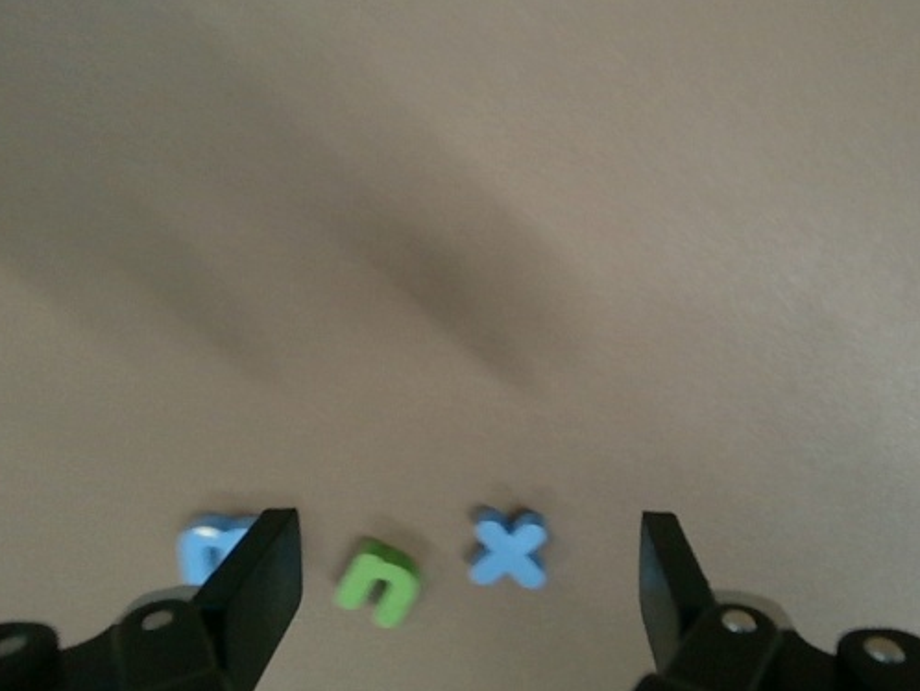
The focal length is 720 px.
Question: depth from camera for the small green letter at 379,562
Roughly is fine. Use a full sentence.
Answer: The camera is separated from the small green letter at 379,562 by 24 cm.

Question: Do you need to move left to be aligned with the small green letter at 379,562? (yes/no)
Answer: Yes.

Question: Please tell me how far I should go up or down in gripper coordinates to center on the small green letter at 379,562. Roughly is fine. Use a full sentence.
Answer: In the gripper's frame, the vertical correction needed to align with the small green letter at 379,562 is 3 cm down.

